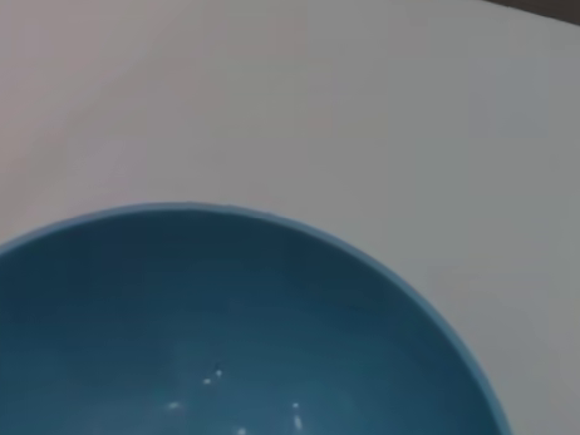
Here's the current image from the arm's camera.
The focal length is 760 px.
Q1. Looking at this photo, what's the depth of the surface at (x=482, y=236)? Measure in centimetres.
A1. ~31.9 cm

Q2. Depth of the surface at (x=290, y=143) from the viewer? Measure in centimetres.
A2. ~35.7 cm

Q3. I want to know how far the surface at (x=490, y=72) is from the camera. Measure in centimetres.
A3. ~41.4 cm

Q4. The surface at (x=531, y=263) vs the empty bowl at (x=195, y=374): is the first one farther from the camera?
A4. yes

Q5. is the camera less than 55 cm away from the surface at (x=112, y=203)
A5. yes

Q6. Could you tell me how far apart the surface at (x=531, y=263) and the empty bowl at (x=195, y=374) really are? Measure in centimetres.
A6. ~14.8 cm

